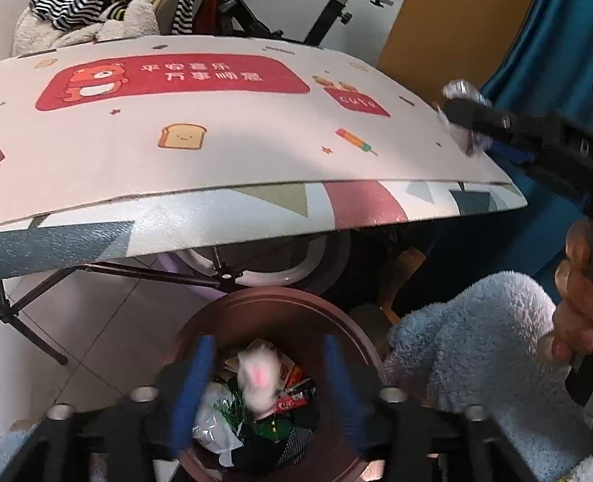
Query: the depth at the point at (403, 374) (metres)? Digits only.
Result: 0.401
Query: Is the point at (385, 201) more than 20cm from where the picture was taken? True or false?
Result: True.
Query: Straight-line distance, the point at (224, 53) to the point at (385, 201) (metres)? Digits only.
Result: 0.391
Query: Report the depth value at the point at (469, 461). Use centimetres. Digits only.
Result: 4.9
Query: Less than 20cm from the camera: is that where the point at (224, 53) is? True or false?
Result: False.
